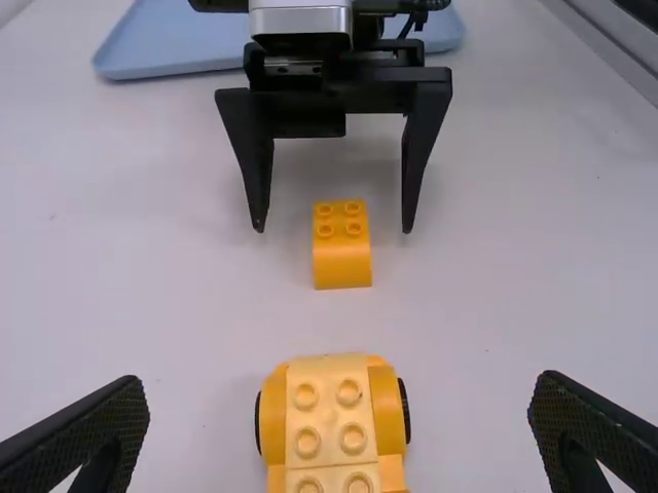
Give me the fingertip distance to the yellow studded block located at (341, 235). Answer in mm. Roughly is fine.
Right now, the yellow studded block located at (341, 235) is 131 mm from the gripper tips.

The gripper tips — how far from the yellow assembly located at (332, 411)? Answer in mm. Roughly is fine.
The straight-line distance between the gripper tips and the yellow assembly located at (332, 411) is 54 mm.

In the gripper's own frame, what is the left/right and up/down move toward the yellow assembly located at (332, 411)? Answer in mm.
The in-plane displacement from the gripper axis to the yellow assembly located at (332, 411) amounts to 2 mm left and 42 mm down.

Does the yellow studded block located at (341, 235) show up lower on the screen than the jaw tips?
No.

